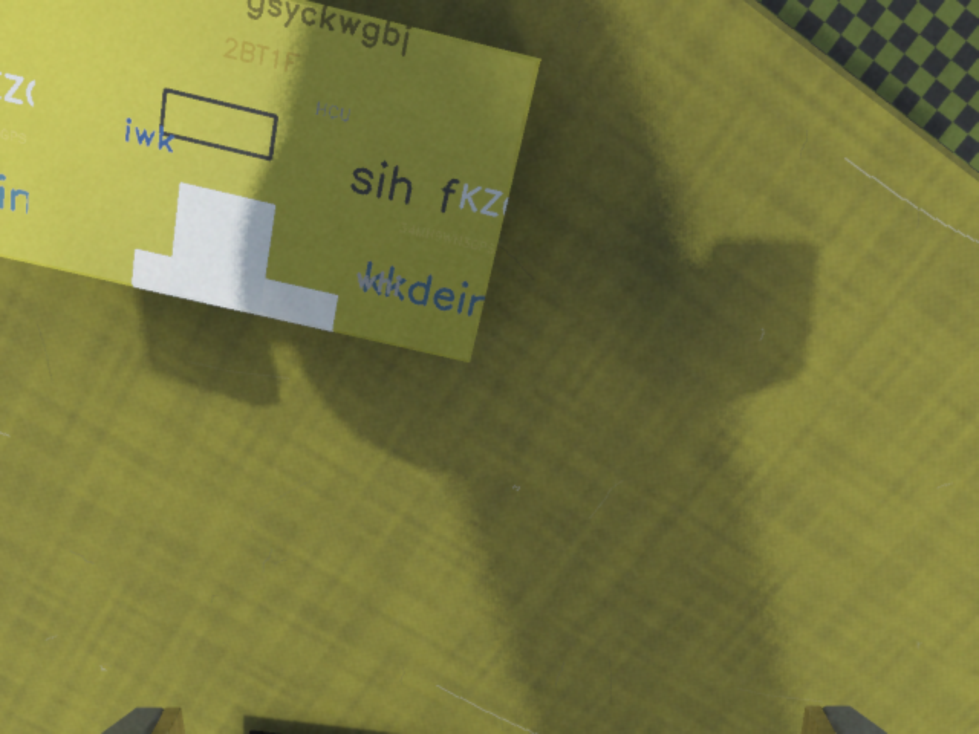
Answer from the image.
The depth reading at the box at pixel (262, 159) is 142 mm.
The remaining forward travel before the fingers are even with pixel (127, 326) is 81 mm.
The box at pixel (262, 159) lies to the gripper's left.
